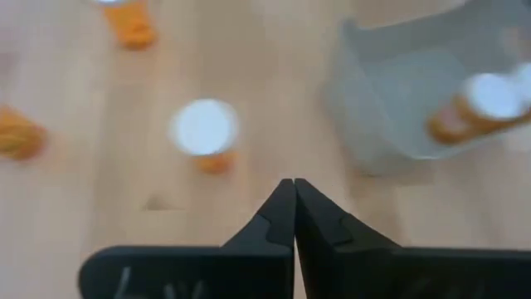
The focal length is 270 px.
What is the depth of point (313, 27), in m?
0.32
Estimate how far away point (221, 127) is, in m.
0.20
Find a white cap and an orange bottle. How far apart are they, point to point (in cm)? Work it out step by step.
White cap: pixel (203, 124), depth ≈ 20.0 cm
Orange bottle: pixel (129, 12), depth ≈ 25.5 cm
Difference in the image plane ≈ 14.0 cm
Depth difference = 25.5 - 20.0 = 5.5 cm
Distance = √(difference in the image plane² + depth difference²) = √(14.0² + 5.5²) = 15.0 cm
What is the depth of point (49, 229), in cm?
22.4
